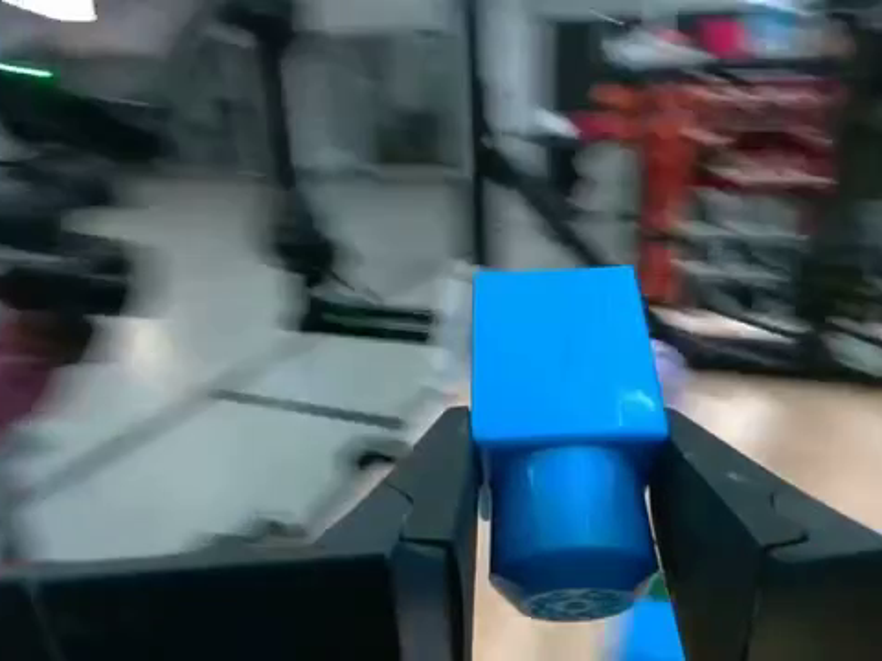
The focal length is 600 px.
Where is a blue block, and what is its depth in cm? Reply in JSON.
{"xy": [568, 406], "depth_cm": 9.2}
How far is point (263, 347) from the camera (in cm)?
285.5
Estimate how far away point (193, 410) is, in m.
2.310
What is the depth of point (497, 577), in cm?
8.8
